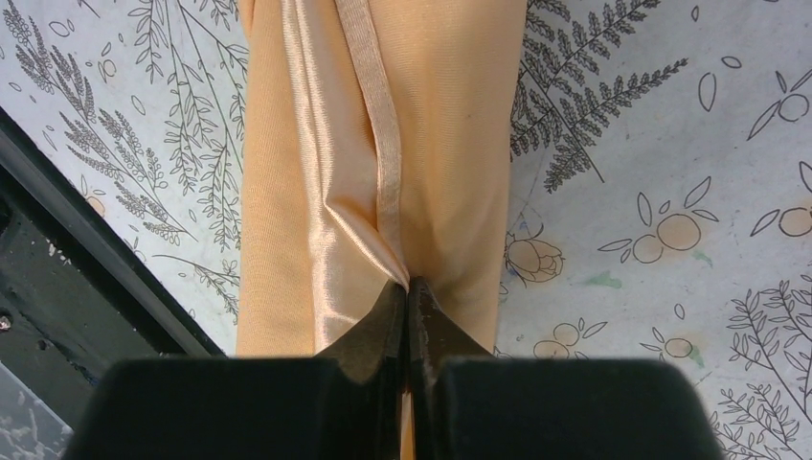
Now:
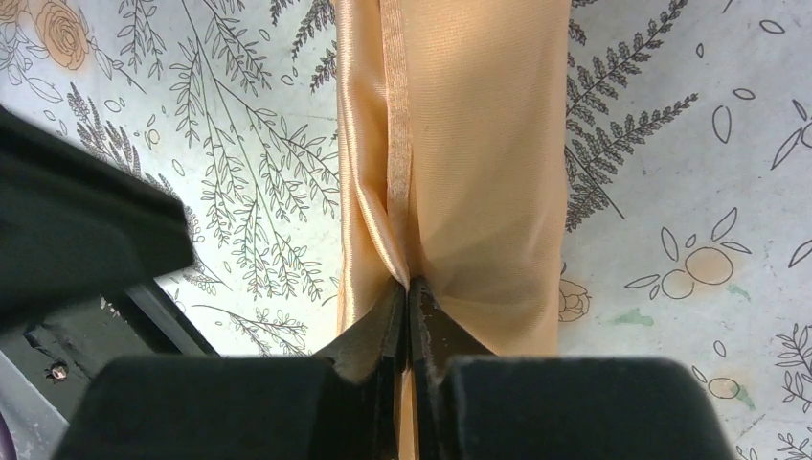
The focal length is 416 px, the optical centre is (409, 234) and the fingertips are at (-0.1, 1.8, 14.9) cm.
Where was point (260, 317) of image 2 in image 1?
[228, 270]
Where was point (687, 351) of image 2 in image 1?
[649, 313]
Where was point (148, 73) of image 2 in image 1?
out of view
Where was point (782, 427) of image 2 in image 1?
[725, 384]
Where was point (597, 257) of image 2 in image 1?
[574, 219]
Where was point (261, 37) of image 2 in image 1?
out of view
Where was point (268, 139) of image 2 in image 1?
[241, 79]
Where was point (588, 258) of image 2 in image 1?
[566, 220]
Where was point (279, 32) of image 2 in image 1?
out of view
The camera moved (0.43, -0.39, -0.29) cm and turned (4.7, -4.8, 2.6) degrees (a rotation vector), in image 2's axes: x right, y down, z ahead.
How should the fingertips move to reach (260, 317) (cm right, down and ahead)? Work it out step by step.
In image 1: (228, 270)
Lens distortion: small
Without the rotation = (228, 270) rotated by (-4.7, 4.8, -2.6) degrees = (269, 310)
Disparity in x = 269 - 260 = 9 px, too small to triangulate
Depth by eye ~ 19.0 cm
Right of the camera = (x - centre x) * depth / focal length = (260 - 409) * 19.0 / 416 = -6.8 cm
Down from the camera = (y - centre y) * depth / focal length = (317 - 234) * 19.0 / 416 = 3.8 cm
From the fingertips = (right, down, depth) - fingertips = (-6.8, 3.8, 19.0) - (-0.1, 1.8, 14.9) = (-6.7, 2.0, 4.1) cm
Would the fingertips close on that exact spot? no
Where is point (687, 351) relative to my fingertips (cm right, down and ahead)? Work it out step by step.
In image 1: (649, 313)
Lens distortion: small
Without the rotation = (649, 313) rotated by (-4.7, 4.8, -2.6) degrees = (708, 342)
Disparity in x = 708 - 687 = 21 px
Pixels from centre = 708 - 409 = 299 px
Depth = (focal length * move right - pixels from centre * move ahead) / disparity = (416 * 0.43 - 299 * (-0.29)) / 21 = (178.88 - (-86.71)) / 21 = 265.59 / 21 = 12.6 cm
Right of the camera = (x - centre x) * depth / focal length = (687 - 409) * 12.6 / 416 = 8.4 cm
Down from the camera = (y - centre y) * depth / focal length = (351 - 234) * 12.6 / 416 = 3.5 cm
From the fingertips = (right, down, depth) - fingertips = (8.4, 3.5, 12.6) - (-0.1, 1.8, 14.9) = (8.5, 1.7, -2.3) cm
Would the fingertips close on that exact spot? no
